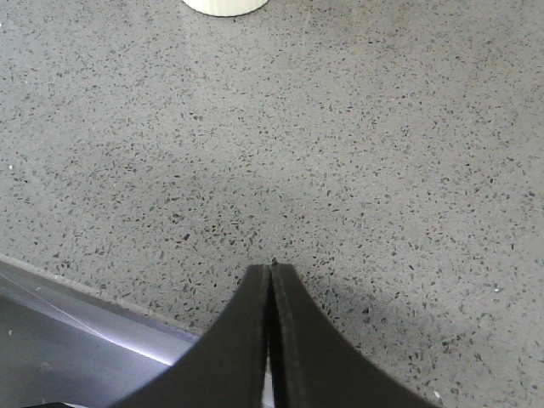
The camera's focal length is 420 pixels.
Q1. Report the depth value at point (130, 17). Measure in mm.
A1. Somewhere near 309 mm.

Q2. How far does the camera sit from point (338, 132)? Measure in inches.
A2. Roughly 10.2 in.

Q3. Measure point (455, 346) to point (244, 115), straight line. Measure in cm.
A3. Estimated: 17.3 cm.

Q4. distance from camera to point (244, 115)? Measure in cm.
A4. About 26.6 cm.

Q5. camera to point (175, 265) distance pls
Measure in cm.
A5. It's 21.7 cm away.

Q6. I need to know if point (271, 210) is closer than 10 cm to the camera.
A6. Nope

